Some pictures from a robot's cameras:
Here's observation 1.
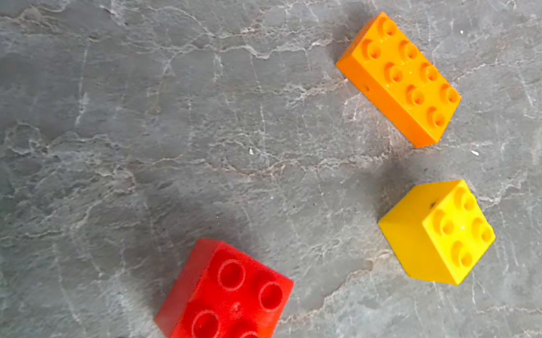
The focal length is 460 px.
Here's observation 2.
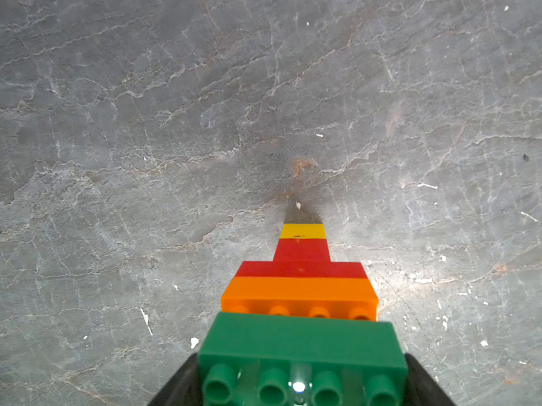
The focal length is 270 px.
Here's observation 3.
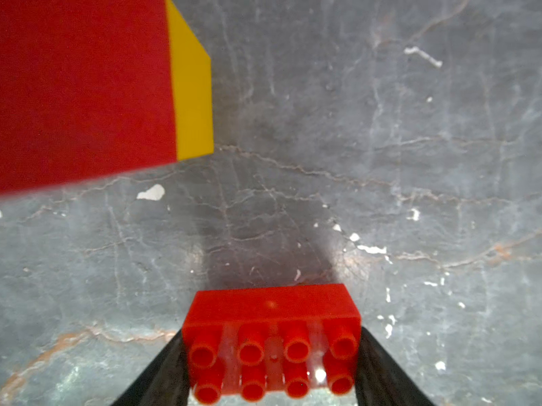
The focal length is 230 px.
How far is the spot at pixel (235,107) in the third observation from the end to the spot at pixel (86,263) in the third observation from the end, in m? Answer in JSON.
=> {"estimate_m": 0.08}
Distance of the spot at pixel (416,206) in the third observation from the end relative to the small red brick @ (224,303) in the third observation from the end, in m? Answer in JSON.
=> {"estimate_m": 0.10}
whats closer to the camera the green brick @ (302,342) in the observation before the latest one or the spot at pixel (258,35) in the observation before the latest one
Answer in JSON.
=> {"estimate": "green brick @ (302,342) in the observation before the latest one"}
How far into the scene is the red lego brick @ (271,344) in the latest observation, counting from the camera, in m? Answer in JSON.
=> {"estimate_m": 0.08}
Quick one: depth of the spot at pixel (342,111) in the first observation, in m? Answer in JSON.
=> {"estimate_m": 0.23}
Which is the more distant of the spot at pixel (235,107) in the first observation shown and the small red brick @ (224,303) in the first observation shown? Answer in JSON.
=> {"estimate": "spot at pixel (235,107) in the first observation shown"}
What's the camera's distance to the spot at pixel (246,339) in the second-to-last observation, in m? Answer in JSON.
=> {"estimate_m": 0.09}
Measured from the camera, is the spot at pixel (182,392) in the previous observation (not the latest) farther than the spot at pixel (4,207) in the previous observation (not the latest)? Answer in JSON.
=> {"estimate": false}
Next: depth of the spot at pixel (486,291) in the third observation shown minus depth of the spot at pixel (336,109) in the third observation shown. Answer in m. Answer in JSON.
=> {"estimate_m": 0.02}
